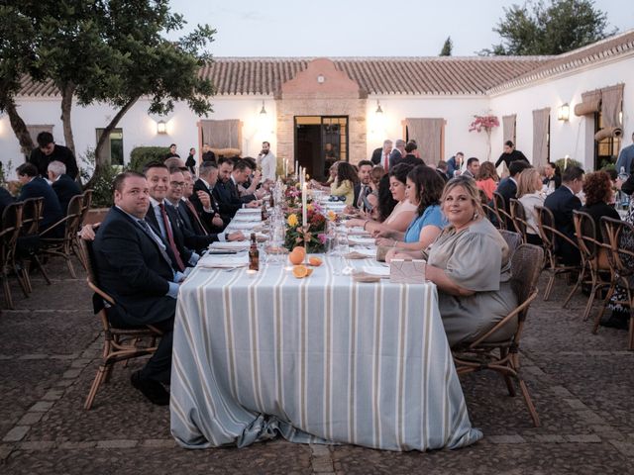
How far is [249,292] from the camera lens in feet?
10.7

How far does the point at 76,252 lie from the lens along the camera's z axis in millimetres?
8648

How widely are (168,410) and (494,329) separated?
167 cm

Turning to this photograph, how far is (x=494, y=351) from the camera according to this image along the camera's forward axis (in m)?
5.02

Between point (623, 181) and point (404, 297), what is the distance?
6218 millimetres

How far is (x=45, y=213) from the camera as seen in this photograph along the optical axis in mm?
7879

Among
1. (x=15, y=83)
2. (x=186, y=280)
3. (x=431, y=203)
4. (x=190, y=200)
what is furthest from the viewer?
(x=15, y=83)

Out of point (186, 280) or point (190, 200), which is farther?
point (190, 200)

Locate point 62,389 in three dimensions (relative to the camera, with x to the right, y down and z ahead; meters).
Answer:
(-1.41, 0.84, 4.21)

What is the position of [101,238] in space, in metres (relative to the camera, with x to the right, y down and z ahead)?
(-1.08, 0.01, 3.80)

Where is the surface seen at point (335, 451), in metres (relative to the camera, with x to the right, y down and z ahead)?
(0.08, 0.92, 3.27)

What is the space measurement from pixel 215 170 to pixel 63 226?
1678 mm

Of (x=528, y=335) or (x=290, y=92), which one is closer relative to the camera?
(x=528, y=335)

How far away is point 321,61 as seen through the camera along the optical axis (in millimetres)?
23266

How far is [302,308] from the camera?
3.26 meters

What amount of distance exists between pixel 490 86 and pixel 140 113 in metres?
10.7

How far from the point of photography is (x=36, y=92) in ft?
74.4

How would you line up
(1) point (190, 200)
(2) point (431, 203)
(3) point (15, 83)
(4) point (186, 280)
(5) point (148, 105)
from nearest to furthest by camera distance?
(4) point (186, 280) < (2) point (431, 203) < (1) point (190, 200) < (3) point (15, 83) < (5) point (148, 105)

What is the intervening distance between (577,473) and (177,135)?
21.2 meters

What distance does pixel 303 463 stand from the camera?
3.15 m

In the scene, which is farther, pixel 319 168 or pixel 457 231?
pixel 319 168

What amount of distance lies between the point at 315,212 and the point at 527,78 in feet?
54.0

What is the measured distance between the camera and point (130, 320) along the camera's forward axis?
3838mm
